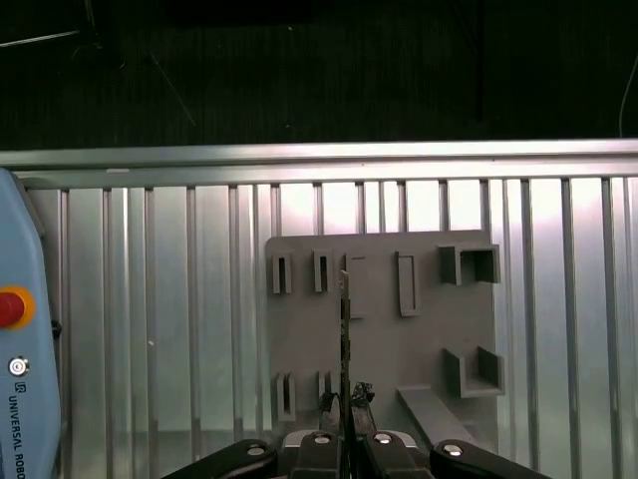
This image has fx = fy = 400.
Is distance camera to the grey holder plate at <399, 329> smaller than 50 cm? Answer: Yes.
Camera-to-pixel <499, 209> range? (in cm) Just the number. Answer: 37.3
Work out whether pixel <452, 64> or pixel <444, 291> is the more distant one. Answer: pixel <452, 64>
What is the depth value of pixel <160, 60>? (in cm) Just the number. Answer: 115.2
Depth estimate for pixel <70, 250>, please. (in cm) Just the number. Answer: 36.4
